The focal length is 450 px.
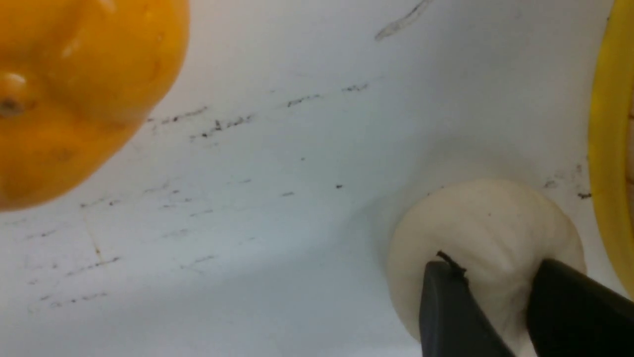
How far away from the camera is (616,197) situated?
0.133 metres

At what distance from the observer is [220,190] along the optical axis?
0.133 meters

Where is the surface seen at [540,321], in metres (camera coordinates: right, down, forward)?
(0.053, 0.033, 0.108)

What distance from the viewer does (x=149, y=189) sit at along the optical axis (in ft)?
0.430

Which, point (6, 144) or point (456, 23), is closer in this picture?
point (6, 144)

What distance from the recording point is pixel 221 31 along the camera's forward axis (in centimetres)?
12.2

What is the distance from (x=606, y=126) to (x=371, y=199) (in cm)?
7.1

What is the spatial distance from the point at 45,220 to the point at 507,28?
14.4 cm

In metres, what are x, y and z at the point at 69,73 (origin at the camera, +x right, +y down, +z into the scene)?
(-0.041, -0.018, 0.073)

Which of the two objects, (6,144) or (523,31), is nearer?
(6,144)

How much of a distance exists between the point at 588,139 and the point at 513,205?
3.7 centimetres

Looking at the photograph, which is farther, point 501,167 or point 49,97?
point 501,167

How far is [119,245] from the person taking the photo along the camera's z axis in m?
0.135

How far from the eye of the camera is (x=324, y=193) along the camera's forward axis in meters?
0.135

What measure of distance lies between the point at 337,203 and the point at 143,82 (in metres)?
0.069

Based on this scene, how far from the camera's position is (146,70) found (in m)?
0.084

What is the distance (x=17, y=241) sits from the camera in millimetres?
132

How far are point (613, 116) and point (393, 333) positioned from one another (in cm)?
9.3

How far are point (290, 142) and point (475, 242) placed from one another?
58 millimetres

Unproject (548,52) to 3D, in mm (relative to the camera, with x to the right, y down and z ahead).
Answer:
(66, -38, 130)

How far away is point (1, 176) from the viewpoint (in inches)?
3.02
